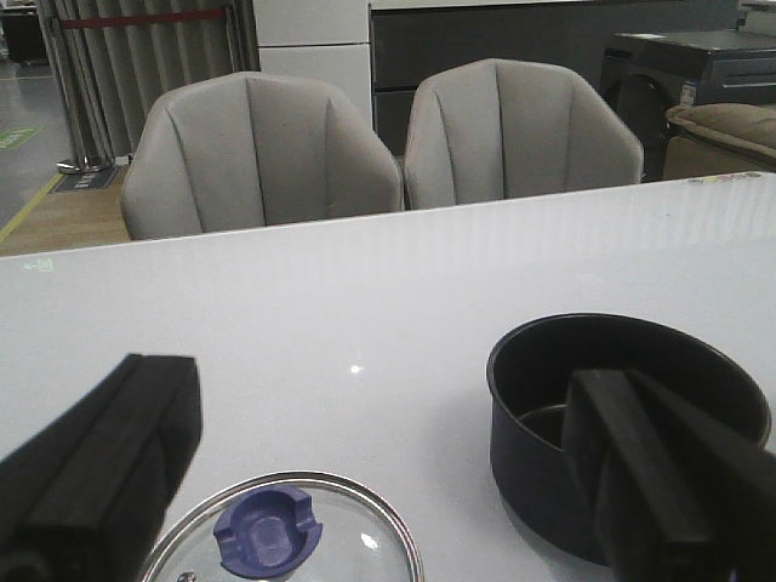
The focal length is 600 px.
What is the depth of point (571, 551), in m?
0.372
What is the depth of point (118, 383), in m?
0.098
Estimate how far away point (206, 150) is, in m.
1.071
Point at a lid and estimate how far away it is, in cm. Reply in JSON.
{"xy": [295, 526], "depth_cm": 34.7}
